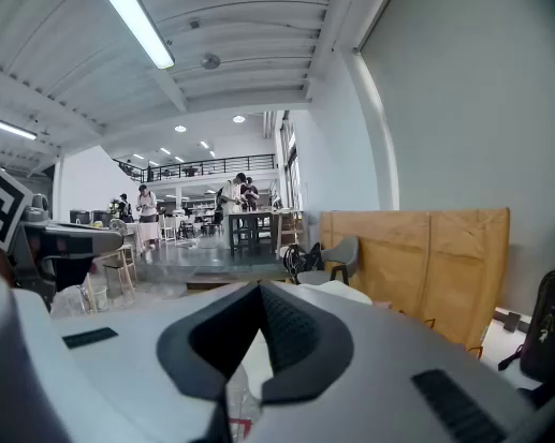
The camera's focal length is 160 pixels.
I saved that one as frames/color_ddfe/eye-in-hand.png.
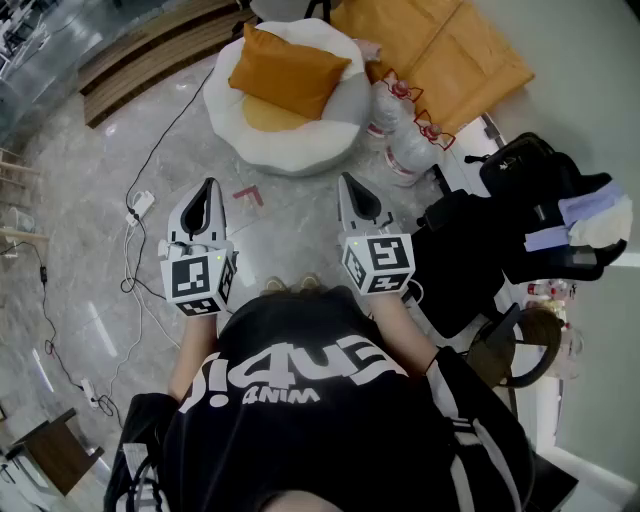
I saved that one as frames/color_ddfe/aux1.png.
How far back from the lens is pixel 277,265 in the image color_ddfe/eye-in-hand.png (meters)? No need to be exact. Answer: 2.4m
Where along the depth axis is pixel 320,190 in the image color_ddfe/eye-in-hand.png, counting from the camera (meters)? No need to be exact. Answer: 2.4m
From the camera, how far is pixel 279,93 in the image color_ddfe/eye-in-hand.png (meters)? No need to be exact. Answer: 2.0m
